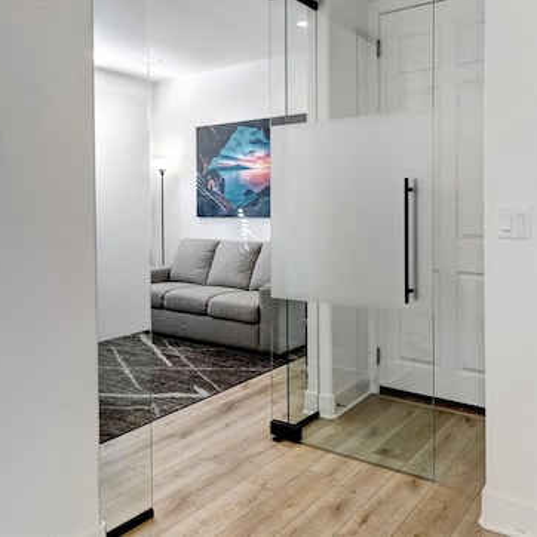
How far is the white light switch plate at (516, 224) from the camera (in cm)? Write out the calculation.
Opposite edges: (496, 222), (531, 222)
Actual span ≈ 12.6 cm
Span in pixels = 531 - 496 = 35 px
Focal length ≈ 530 px
Depth = focal length × actual span / span in pixels = 530 × 12.6 / 35 = 190.8 cm
